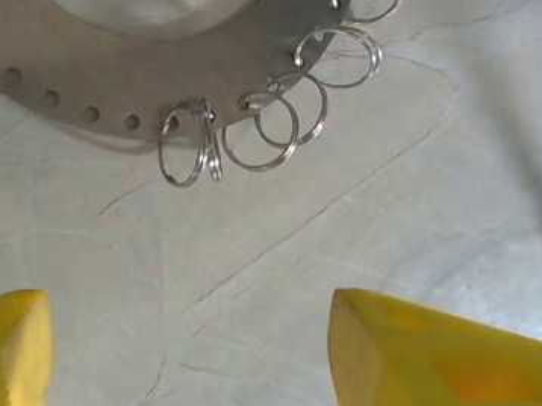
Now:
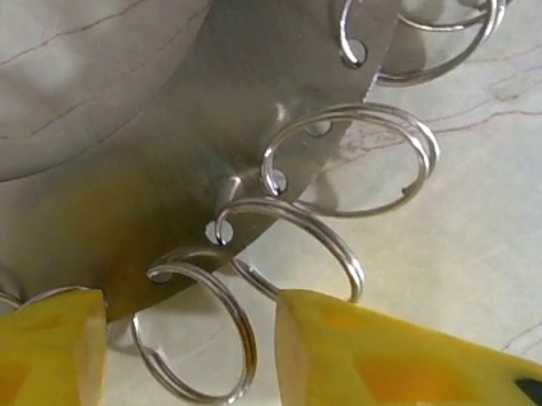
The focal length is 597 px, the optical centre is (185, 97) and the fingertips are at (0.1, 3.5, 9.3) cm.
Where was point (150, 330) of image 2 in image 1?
[234, 136]
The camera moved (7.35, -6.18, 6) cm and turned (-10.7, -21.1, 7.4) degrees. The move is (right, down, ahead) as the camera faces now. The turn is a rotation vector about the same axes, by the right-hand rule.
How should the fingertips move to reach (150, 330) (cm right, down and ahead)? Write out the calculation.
In image 1: (234, 136)
Lens distortion: small
With the camera's turn undone = (234, 136) rotated by (10.7, 21.1, -7.4) degrees = (472, -2)
Disparity in y = -2 − 330 = -332 px
Pixels from centre = -2 − 97 = -99 px
Depth = (focal length × move down − pixels from centre × move ahead) / disparity = (597 × (-6.18) − (-99) × 6) / (-332) = (-3689.46 − (-594)) / (-332) = -3095.46 / (-332) = 9.3 cm
Right of the camera = (x − centre x) × depth / focal length = (150 − 185) × 9.3 / 597 = -0.5 cm
Down from the camera = (y − centre y) × depth / focal length = (330 − 97) × 9.3 / 597 = 3.6 cm
From the fingertips = (right, down, depth) − fingertips = (-0.5, 3.6, 9.3) − (0.1, 3.5, 9.3) = (-0.6, 0.1, 0.0) cm
Would closing now pinch that exact spot? yes
